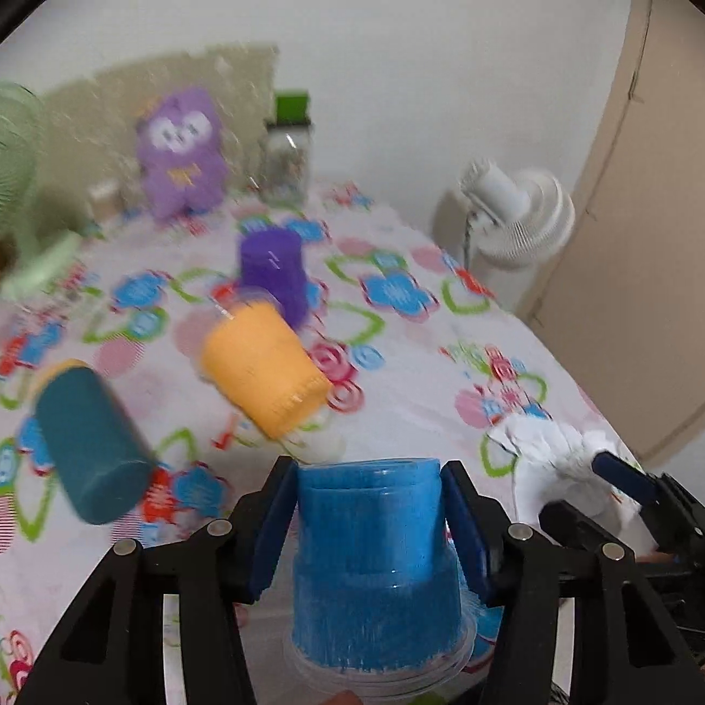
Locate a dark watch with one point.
I'd need a view that shows the dark watch, and this one doesn't.
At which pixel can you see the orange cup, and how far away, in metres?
(x=266, y=375), 0.190 m
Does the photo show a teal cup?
Yes.
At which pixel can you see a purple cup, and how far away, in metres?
(x=271, y=271), 0.234 m
